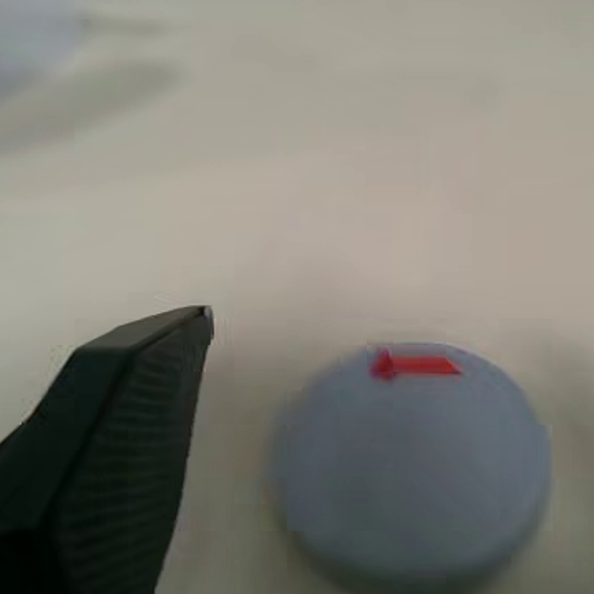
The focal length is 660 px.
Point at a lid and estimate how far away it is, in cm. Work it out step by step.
Pixel: (413, 468)
Opposite edges: (316, 374), (507, 565)
Size in pixels = sqrt((507 - 316)^2 + (565 - 374)^2) = 270 px
Physical size ≈ 4.7 cm
Depth = focal length * physical size / size in pixels = 660 * 4.7 / 270 = 11.5 cm
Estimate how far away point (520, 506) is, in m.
0.105
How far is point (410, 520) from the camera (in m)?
0.103
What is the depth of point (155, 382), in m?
0.078
